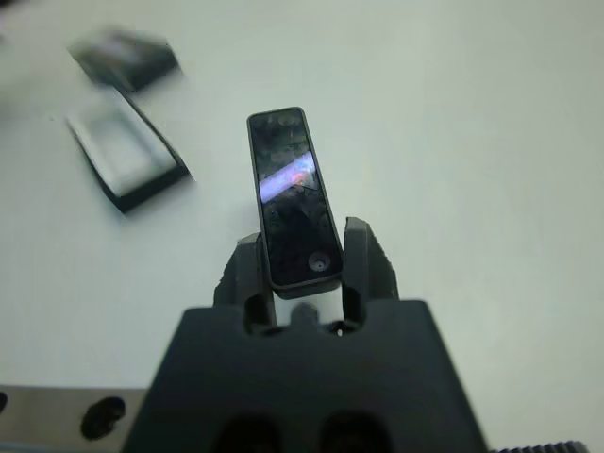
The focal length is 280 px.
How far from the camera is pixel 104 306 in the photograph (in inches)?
5.87

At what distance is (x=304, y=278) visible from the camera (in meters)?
0.106

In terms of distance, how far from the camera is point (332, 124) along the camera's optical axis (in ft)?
0.685

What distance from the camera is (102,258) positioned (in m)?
0.166

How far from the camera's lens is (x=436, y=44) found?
0.250 metres

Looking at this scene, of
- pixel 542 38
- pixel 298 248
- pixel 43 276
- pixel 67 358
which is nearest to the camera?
pixel 298 248

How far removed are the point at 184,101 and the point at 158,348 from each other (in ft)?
0.695

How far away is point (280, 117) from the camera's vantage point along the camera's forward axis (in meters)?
0.134

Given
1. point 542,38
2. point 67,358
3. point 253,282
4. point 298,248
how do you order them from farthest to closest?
point 542,38, point 67,358, point 298,248, point 253,282

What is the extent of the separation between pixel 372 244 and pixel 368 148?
118 mm

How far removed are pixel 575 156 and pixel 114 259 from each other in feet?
0.938

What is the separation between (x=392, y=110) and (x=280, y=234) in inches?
6.02

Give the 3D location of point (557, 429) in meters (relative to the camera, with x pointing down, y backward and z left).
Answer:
(0.072, -0.103, -0.094)

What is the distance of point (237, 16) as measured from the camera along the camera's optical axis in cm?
33.1

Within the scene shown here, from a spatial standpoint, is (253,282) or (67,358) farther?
(67,358)

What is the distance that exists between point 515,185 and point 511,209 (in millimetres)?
19

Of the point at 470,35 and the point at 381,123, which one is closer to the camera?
the point at 381,123

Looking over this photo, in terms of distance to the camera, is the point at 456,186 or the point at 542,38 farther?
the point at 542,38

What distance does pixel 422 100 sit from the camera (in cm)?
21.1

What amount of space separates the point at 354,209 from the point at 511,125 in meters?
0.127

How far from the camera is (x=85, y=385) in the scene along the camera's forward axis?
0.128m

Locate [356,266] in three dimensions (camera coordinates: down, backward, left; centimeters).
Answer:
(0.7, -8.6, -1.4)

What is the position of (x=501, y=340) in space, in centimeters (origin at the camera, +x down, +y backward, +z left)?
(4.3, -12.2, -8.3)
